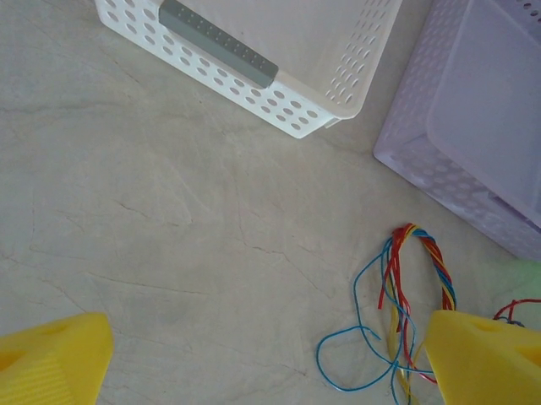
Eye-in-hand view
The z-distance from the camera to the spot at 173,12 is 196mm.
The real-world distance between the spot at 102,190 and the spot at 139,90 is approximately 85mm.
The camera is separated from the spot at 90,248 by 236mm.
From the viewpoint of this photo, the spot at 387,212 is 332mm away.
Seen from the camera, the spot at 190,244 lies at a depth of 261mm.
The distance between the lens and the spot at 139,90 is 264mm.
